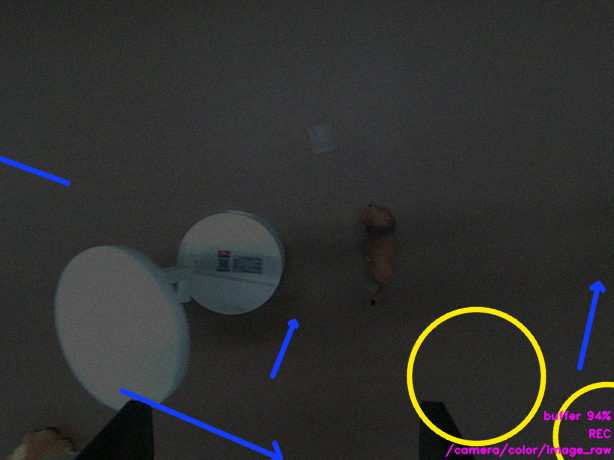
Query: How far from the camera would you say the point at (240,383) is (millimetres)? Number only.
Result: 569
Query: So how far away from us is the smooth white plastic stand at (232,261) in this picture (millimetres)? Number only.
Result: 519
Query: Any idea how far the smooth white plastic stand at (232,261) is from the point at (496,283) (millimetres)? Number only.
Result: 313
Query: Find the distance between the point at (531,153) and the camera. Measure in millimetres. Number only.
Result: 511
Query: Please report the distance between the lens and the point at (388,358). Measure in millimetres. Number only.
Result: 556
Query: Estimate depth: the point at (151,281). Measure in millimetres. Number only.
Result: 290
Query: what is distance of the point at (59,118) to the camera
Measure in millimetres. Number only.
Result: 530
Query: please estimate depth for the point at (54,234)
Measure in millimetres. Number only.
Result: 551
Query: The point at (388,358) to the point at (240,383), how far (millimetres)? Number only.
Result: 188
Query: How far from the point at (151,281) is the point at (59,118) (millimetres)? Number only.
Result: 344
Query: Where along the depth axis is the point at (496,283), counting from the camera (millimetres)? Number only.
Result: 536
